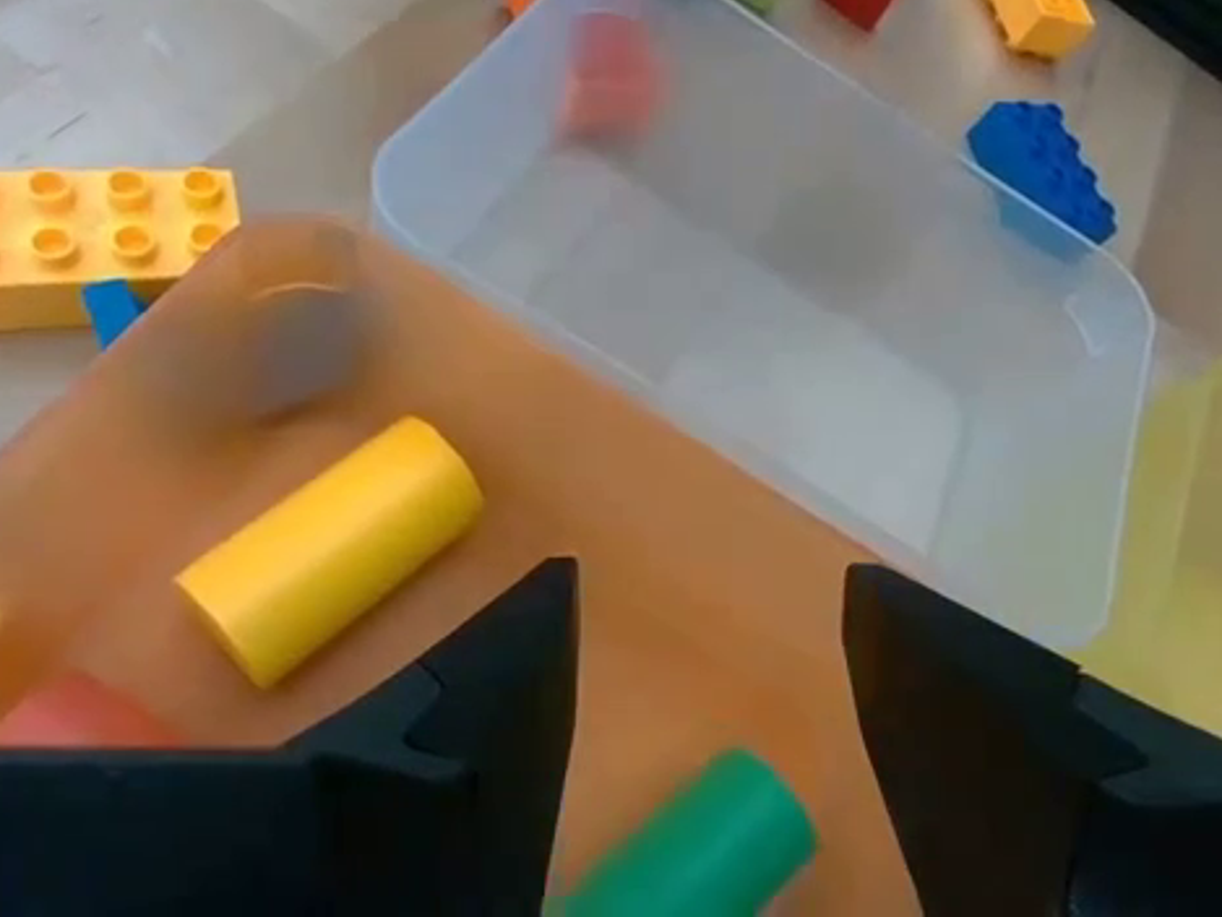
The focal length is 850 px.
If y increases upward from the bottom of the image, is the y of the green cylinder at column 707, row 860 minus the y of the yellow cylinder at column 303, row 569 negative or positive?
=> negative
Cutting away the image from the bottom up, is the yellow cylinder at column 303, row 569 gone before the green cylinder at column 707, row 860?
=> no
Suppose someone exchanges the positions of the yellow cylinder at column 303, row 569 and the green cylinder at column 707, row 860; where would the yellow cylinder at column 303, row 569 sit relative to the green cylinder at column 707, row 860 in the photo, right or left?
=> right
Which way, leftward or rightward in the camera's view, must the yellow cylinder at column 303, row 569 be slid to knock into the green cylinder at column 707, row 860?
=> rightward
